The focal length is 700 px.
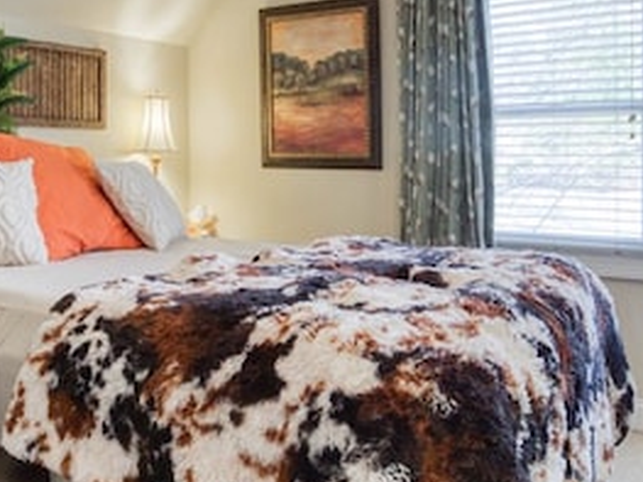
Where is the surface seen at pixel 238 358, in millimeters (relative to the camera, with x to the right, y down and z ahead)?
(-174, 228, 1428)

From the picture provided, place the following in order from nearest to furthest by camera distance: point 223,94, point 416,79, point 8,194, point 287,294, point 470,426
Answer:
point 470,426, point 287,294, point 8,194, point 416,79, point 223,94

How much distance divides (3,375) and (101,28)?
2.52m

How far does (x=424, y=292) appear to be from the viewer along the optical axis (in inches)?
68.5

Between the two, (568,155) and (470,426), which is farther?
(568,155)

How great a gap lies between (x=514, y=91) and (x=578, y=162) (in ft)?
1.45

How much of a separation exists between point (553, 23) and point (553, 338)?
215 centimetres

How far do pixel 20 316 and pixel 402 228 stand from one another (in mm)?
2230

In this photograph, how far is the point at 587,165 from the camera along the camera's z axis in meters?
3.43

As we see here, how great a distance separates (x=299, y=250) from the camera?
95.0 inches

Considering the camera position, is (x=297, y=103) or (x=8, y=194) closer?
(x=8, y=194)

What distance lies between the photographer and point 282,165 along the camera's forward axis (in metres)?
4.09

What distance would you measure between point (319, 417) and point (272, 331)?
0.22 m

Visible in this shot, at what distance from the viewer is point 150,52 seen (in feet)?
13.3

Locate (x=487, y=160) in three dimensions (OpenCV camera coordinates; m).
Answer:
(0.76, -0.40, 3.44)

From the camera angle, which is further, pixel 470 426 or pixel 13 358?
pixel 13 358

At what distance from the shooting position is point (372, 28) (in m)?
3.73

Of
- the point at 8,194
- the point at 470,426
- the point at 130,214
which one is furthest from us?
the point at 130,214

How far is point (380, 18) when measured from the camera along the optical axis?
372 centimetres

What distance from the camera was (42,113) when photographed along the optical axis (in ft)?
11.0

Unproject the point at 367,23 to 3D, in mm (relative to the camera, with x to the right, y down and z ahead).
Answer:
(234, -1173, 3734)

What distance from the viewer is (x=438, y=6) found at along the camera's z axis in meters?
3.45

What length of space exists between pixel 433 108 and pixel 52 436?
8.27ft
